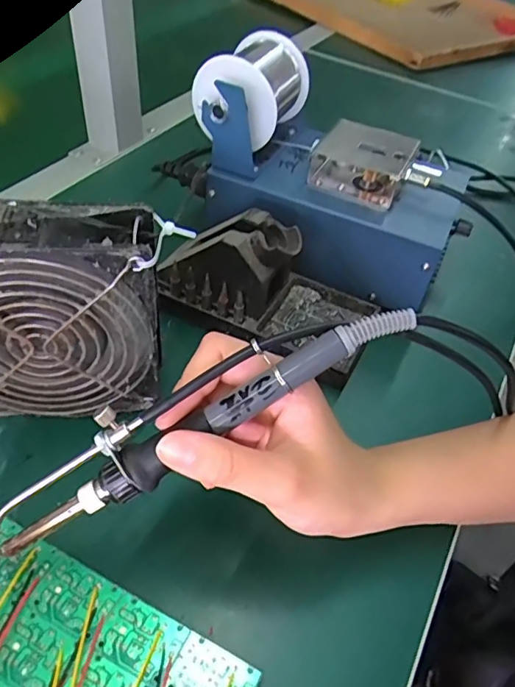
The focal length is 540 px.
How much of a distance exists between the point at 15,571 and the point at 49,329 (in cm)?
11.3

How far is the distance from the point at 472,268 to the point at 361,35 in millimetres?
597

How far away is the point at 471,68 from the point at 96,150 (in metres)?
0.742

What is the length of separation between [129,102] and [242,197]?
0.671ft

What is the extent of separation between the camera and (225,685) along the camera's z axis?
22.3 cm

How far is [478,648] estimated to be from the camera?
803 millimetres

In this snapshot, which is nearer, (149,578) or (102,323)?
(102,323)

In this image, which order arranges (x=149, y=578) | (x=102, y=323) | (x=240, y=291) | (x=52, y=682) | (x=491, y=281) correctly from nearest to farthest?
(x=52, y=682) → (x=102, y=323) → (x=149, y=578) → (x=240, y=291) → (x=491, y=281)

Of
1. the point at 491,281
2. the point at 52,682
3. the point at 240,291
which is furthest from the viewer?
the point at 491,281

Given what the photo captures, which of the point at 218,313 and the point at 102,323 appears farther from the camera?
the point at 218,313

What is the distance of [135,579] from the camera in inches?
12.17

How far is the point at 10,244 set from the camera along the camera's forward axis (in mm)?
238

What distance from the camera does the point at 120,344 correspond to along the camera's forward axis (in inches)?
11.07

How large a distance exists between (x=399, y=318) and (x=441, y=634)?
792 mm

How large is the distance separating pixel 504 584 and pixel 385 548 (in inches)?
29.67

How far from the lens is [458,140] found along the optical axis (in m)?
0.755

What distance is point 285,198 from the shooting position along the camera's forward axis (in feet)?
1.265

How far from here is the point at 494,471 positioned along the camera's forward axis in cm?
26.2

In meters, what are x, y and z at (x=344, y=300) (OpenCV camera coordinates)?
(0.064, -0.032, 0.397)

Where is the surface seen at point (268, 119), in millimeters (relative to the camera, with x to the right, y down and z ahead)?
(8, -158, 379)

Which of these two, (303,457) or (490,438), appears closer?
(303,457)

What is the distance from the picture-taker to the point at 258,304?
362 mm

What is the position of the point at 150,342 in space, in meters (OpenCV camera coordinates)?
(-0.056, -0.001, 0.283)
